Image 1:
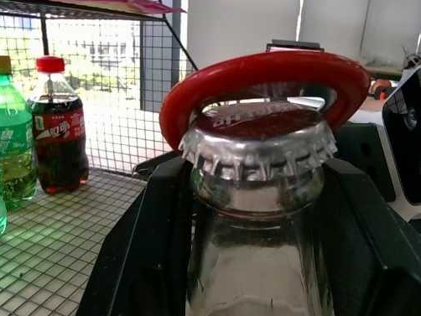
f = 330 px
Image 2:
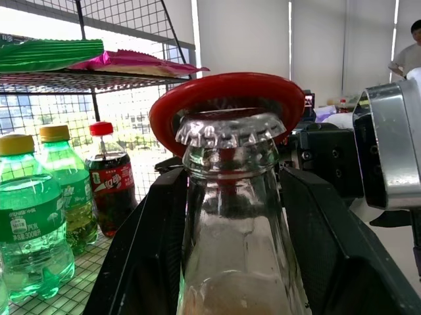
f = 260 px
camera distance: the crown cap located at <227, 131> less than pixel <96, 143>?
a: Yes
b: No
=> a
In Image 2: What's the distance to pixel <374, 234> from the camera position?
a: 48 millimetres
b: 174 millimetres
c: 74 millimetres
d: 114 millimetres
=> c
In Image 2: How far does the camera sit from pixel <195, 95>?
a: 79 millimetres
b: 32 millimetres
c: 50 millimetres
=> a
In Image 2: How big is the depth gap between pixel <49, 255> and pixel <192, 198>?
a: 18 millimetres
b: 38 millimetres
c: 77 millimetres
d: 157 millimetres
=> d
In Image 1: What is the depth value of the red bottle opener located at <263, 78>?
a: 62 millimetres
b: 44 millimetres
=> a
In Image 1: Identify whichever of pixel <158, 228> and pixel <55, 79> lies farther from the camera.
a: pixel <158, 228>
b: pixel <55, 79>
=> b
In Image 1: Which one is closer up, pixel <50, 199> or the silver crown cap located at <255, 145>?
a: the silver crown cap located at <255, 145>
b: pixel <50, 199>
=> a
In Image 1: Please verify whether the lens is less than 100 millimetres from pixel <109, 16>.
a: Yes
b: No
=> b
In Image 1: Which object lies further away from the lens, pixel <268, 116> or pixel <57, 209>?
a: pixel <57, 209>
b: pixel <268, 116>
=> a
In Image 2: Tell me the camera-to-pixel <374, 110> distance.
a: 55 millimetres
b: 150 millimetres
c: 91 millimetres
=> c
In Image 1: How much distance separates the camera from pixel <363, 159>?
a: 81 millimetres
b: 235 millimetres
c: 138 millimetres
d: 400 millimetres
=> c
